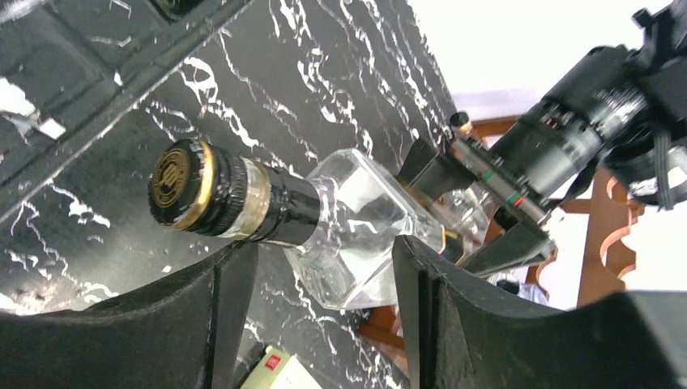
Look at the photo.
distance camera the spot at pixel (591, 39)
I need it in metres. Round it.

0.51 metres

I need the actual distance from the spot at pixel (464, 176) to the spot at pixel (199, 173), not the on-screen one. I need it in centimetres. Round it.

21 centimetres

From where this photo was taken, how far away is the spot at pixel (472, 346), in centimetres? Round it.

7 centimetres

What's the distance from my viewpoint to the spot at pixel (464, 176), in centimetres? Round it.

27 centimetres

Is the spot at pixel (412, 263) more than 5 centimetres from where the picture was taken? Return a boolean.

true

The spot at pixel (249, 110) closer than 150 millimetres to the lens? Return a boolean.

false

